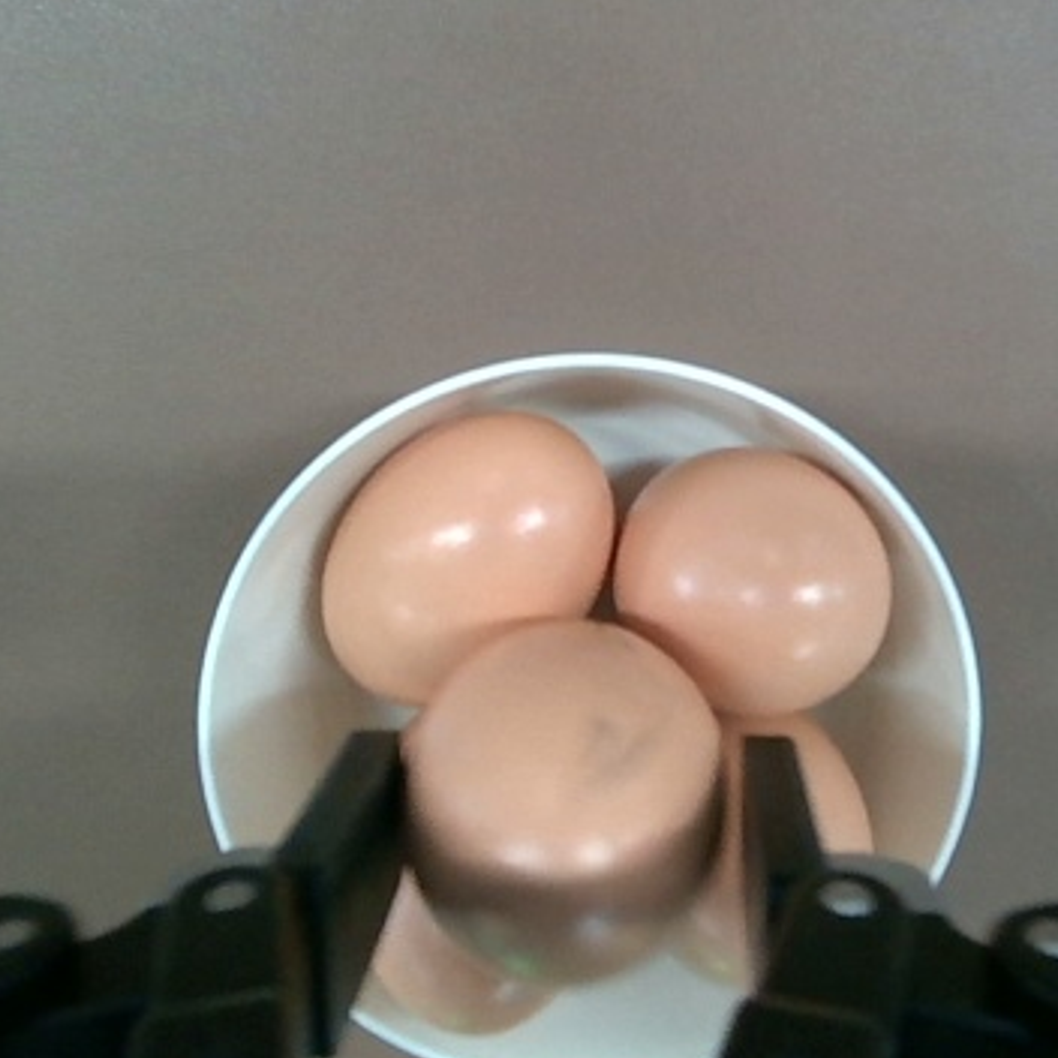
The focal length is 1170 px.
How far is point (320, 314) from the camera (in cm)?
21.2
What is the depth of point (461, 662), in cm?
17.8
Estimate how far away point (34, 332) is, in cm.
21.0
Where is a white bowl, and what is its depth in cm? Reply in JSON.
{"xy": [278, 707], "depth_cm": 18.9}
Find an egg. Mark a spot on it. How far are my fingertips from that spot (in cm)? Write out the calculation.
Where the fingertips would meet: at (579, 798), depth ≈ 16.4 cm
Egg: at (479, 533), depth ≈ 17.5 cm
Ahead = object depth - fingertip depth = 17.5 - 16.4 = 1.1 cm
Right of the fingertips ≈ -1.6 cm
Down from the fingertips ≈ -3.6 cm
Straight-line distance = sqrt(ahead^2 + right^2 + down^2) = sqrt(1.1^2 + (-1.6)^2 + (-3.6)^2) = 4.1 cm
